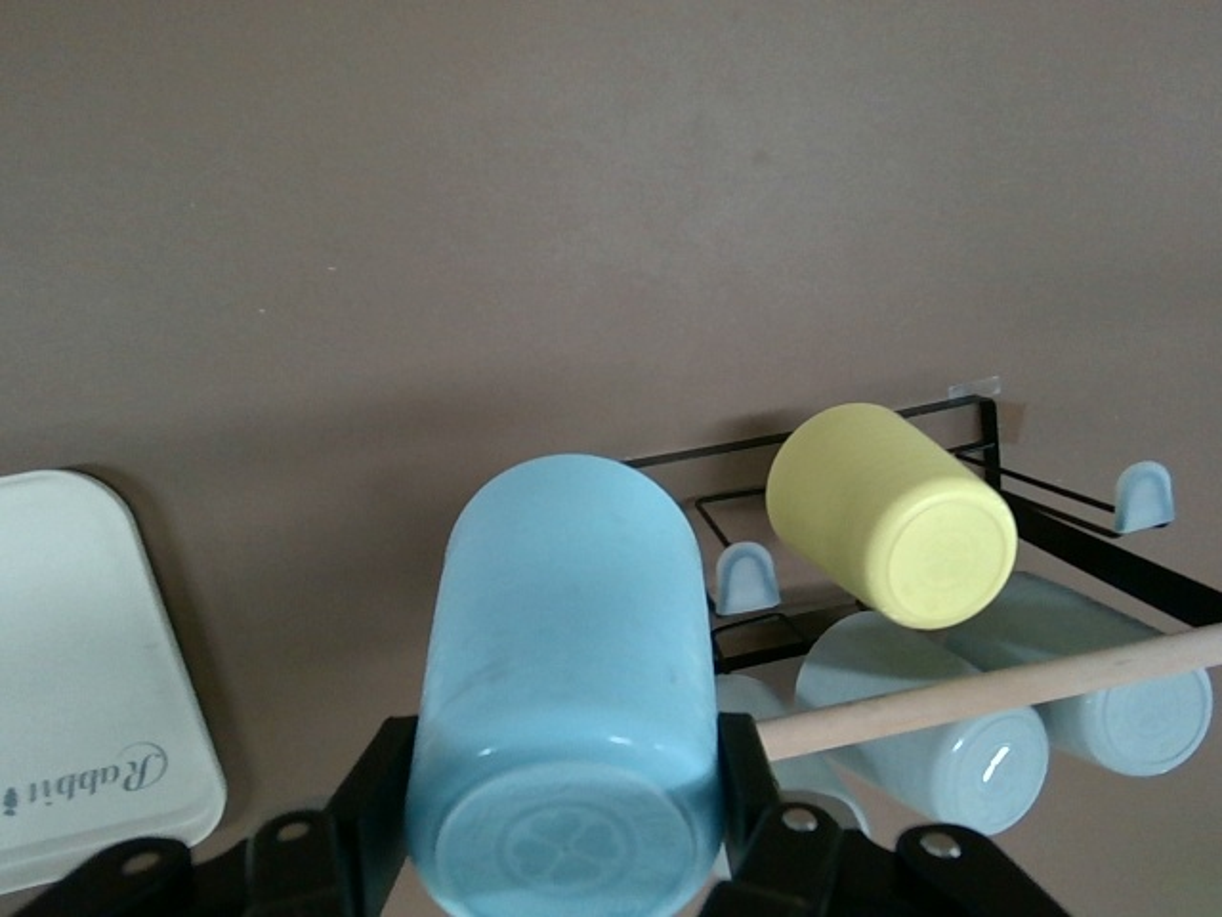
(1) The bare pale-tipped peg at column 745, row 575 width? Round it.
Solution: around 2cm
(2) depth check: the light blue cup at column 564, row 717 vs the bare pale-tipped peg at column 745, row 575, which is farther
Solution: the bare pale-tipped peg
